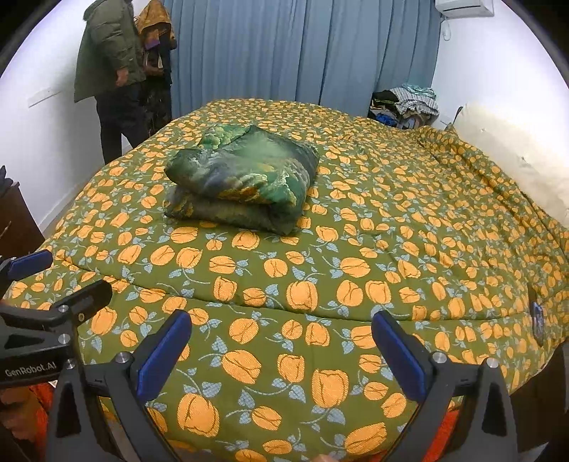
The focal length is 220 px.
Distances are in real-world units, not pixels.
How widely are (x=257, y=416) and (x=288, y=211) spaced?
26.1 cm

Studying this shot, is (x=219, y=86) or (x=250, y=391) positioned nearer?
(x=250, y=391)

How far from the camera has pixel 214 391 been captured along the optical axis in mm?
166

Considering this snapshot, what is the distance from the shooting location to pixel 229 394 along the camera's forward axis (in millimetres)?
166

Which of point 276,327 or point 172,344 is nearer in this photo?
point 172,344

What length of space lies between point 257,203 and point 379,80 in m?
2.444

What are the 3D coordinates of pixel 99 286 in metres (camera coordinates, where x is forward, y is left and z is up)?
(0.085, 0.096, -0.022)

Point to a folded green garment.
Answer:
(242,178)

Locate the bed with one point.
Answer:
(391,249)

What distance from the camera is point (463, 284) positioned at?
12.42 inches

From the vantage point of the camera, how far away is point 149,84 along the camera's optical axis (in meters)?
1.365

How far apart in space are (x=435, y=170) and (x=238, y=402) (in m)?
1.082

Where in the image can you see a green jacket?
[110,64]

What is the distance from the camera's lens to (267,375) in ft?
0.604

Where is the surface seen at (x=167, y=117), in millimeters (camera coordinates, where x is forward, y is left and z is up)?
(1890, 1252, 1417)

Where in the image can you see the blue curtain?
[302, 53]

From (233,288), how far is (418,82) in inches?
110.10

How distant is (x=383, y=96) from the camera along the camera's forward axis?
1.694 meters

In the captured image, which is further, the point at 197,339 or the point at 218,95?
the point at 218,95

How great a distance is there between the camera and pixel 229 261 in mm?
283

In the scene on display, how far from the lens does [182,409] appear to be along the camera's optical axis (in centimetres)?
14.6
